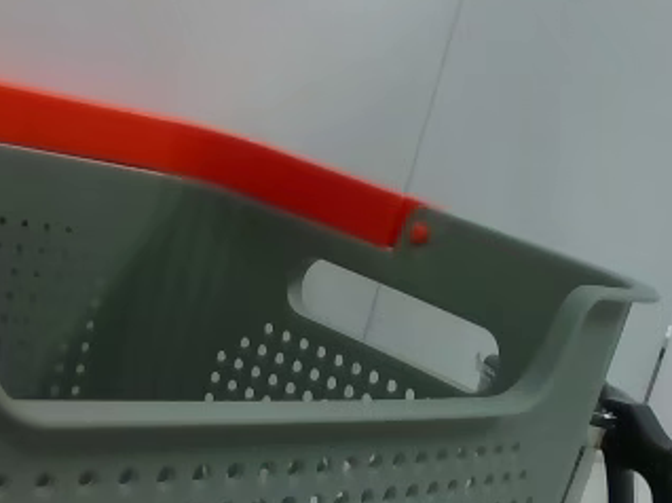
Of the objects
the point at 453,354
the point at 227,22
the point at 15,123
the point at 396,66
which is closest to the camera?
the point at 15,123

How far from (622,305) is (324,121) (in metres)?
0.288

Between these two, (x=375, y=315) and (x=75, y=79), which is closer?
(x=75, y=79)

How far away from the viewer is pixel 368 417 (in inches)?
12.42

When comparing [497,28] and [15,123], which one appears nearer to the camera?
[15,123]

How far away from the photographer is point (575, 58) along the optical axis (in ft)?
2.685

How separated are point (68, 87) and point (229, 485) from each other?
0.293 meters

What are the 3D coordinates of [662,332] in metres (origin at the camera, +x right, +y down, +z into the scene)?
(0.266, 0.066, 1.040)

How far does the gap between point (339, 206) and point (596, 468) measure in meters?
0.214

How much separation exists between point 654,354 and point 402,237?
22.45 inches

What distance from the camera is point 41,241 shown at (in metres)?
0.544

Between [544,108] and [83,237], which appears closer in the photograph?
[83,237]

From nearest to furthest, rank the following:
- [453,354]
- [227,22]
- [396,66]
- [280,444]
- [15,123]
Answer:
[280,444] → [15,123] → [227,22] → [396,66] → [453,354]

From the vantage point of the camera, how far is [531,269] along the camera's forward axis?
0.482 m

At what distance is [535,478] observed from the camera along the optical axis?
409 mm

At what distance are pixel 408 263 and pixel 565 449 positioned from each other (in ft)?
0.431

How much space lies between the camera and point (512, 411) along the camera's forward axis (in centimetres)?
36.5

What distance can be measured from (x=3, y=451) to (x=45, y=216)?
0.994 ft

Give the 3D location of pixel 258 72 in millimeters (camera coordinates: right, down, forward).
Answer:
(-37, -85, 623)

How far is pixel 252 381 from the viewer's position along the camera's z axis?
566 mm

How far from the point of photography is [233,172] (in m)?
0.578

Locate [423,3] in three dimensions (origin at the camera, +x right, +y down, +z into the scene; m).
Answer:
(0.047, -0.132, 0.695)

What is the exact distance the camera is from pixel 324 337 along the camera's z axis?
54.9cm
